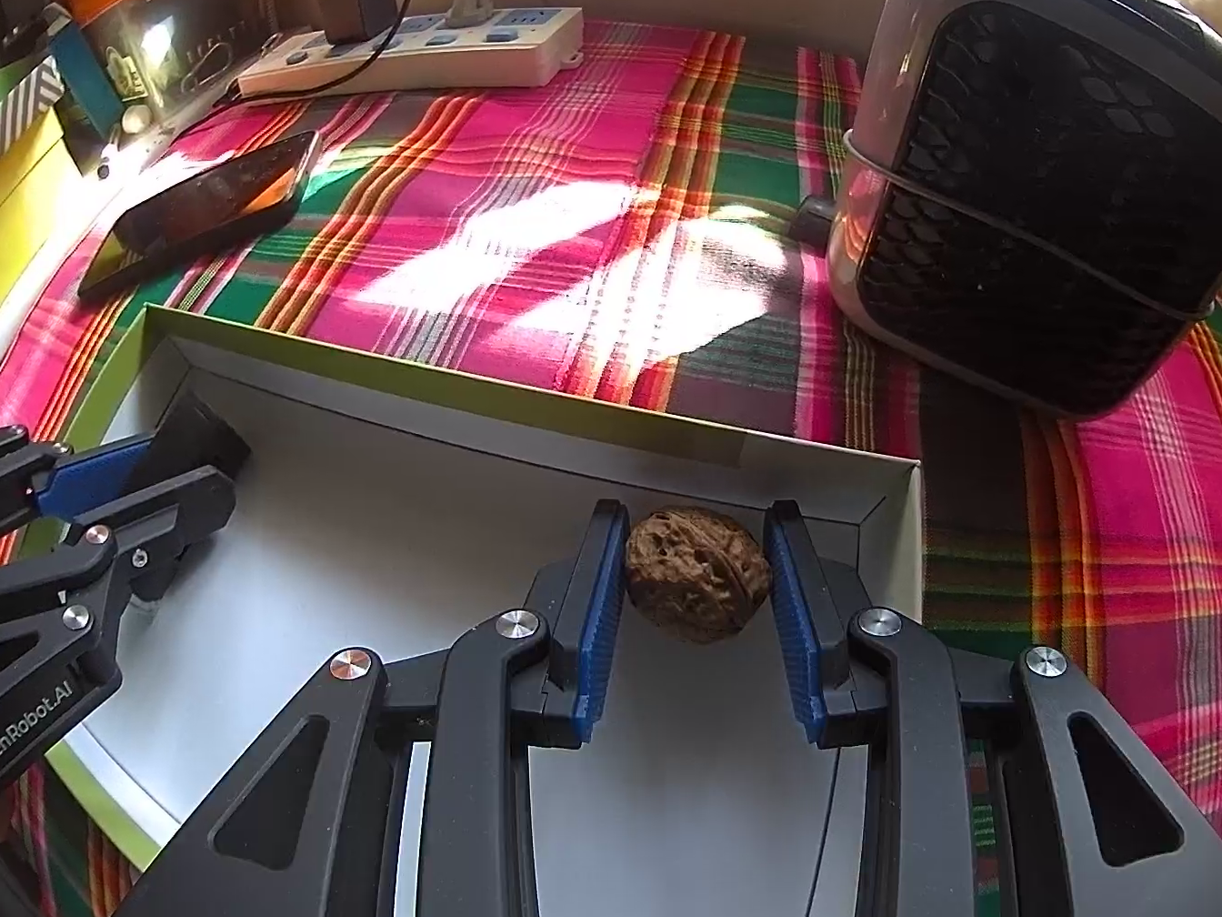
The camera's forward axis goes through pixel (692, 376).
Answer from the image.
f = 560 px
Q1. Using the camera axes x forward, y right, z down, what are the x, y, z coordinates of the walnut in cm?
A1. (10.4, 0.1, 3.8)

